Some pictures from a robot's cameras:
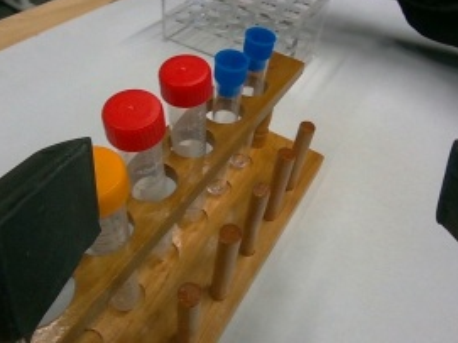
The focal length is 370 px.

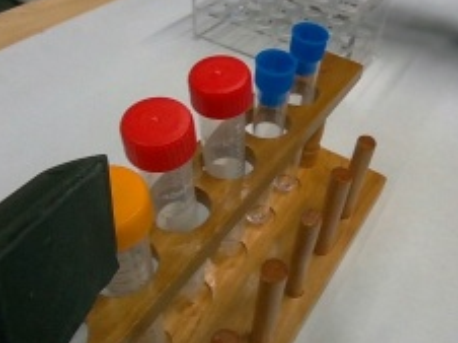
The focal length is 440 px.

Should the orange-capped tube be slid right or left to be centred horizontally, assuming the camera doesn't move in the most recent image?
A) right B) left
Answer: A
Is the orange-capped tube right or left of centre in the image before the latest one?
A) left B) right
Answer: A
